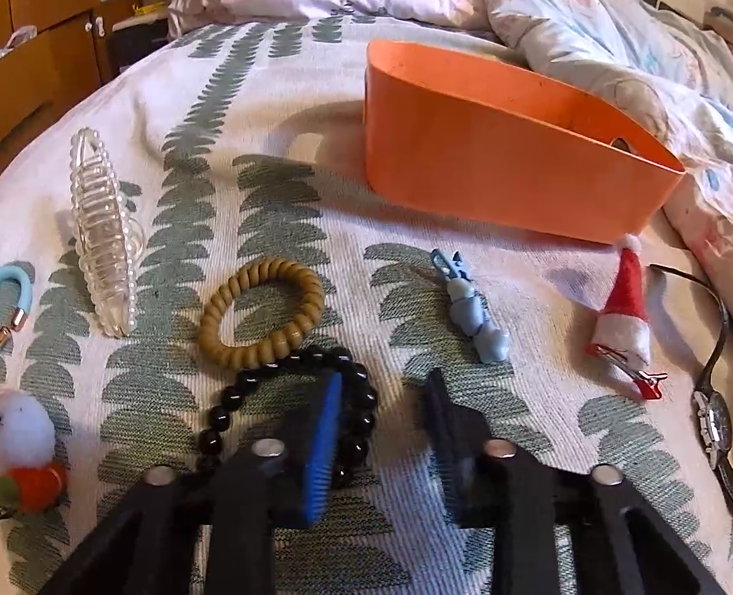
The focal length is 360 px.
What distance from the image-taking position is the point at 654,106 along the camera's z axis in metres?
0.235

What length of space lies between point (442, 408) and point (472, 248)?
0.375 feet

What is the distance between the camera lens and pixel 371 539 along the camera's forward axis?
8.9 centimetres

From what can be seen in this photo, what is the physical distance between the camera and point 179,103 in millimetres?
299

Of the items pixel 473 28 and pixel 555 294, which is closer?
pixel 555 294

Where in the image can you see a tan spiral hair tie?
(262,318)

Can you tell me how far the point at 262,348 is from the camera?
0.439 ft

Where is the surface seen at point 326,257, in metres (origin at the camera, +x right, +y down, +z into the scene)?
(-0.019, -0.019, 0.167)

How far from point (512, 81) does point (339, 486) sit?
29.2cm

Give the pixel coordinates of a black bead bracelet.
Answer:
(224, 412)

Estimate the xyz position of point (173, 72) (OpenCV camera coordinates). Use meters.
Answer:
(-0.244, -0.276, 0.344)

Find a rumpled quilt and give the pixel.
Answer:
(595, 0)

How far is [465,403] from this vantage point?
11.9 cm

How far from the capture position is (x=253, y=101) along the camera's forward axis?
0.299 m

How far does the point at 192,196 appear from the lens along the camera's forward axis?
0.206 m

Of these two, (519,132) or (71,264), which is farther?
(71,264)

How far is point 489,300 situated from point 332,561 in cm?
12.2

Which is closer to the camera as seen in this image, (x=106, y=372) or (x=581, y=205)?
(x=106, y=372)

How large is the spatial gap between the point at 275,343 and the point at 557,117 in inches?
11.06

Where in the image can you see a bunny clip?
(17, 442)

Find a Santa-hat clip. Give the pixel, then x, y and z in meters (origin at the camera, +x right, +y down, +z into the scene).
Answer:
(627, 312), at (0.115, 0.007, 0.131)

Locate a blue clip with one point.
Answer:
(474,312)

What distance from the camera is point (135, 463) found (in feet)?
0.350
